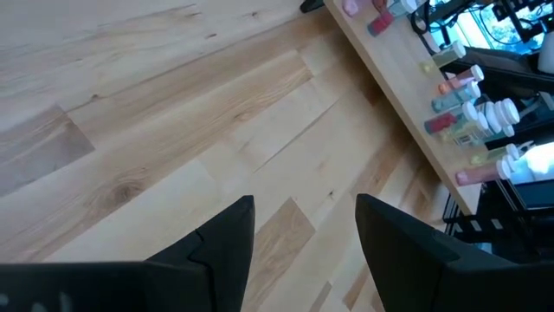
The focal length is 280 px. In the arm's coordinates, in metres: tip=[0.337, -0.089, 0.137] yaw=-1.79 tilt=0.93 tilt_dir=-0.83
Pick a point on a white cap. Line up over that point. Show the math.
White cap: pixel (503, 167)
Spot straight below the gripper: (180, 237)
Gap right in the image ≈ 0.385 m
Gap up in the image ≈ 0.104 m
Image right, in the arm's axes = (cos(yaw), sin(yaw)) = (cos(-1.79), sin(-1.79)) = (-0.217, -0.976)
Image up, in the arm's axes = (-sin(yaw), cos(yaw)) = (0.976, -0.217)
Move = gap right × image right + gap up × image up = 0.385 × (-0.217, -0.976) + 0.104 × (0.976, -0.217) = (0.018, -0.398) m
New position = tip + move = (0.337, -0.089) + (0.018, -0.398) = (0.355, -0.487) m
Length of the move = √(0.018² + (-0.398)²) = 0.398 m
Lined up already (within 0.02 m)? 0.398 ≥ 0.02, so no
